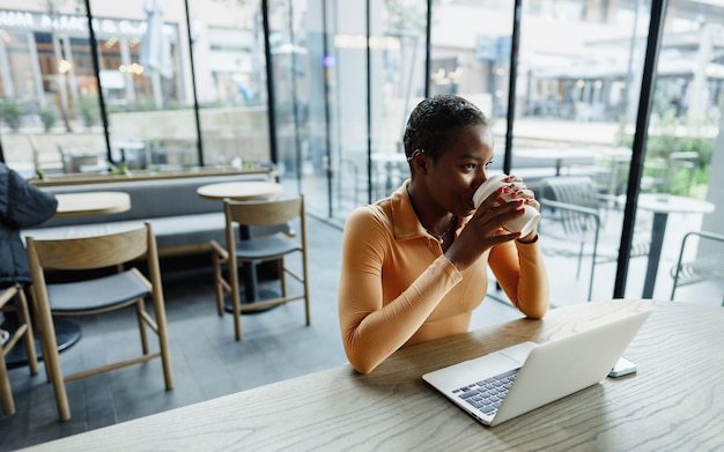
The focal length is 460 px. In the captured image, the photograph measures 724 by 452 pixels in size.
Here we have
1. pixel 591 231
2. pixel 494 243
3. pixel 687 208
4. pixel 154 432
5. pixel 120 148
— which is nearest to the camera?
pixel 154 432

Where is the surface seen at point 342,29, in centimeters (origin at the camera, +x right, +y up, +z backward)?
(-22, 230, -543)

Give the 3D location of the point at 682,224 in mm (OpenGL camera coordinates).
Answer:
(1792, 6, -2586)

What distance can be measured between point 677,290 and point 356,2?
4.15 m

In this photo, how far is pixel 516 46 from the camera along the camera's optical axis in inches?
115

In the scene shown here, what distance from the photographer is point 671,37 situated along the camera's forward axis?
2232mm

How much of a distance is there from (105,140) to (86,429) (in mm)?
3890

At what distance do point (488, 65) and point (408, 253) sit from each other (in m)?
2.93

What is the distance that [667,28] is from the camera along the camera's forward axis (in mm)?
2189

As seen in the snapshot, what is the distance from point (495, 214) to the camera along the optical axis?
34.8 inches

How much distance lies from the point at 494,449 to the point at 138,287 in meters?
2.08

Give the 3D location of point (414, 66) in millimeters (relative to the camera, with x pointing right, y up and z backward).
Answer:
(518, 1570, -4555)

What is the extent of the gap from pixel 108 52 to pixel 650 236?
532 centimetres

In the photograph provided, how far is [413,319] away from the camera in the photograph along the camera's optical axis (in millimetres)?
934

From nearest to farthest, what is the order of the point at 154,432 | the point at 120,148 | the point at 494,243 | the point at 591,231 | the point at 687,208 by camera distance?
the point at 154,432, the point at 494,243, the point at 687,208, the point at 591,231, the point at 120,148

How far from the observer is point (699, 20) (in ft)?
7.51

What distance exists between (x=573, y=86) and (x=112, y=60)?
4614 mm

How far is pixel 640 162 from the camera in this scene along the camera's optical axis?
2.35m

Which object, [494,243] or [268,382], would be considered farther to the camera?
[268,382]

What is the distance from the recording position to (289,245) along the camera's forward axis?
124 inches

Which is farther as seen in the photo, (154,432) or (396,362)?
(396,362)

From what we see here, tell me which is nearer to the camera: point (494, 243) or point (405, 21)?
point (494, 243)

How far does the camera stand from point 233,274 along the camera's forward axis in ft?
9.39
